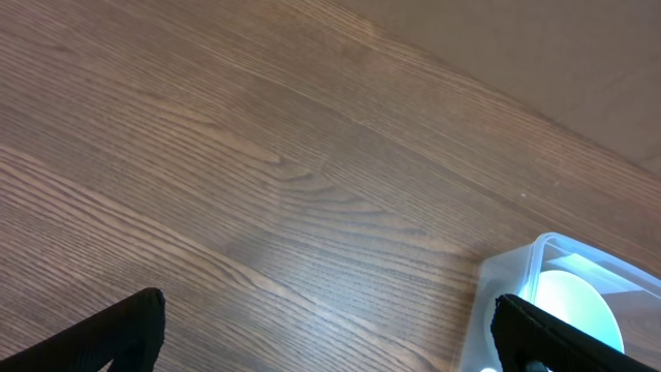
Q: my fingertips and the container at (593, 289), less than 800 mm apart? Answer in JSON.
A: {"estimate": true}
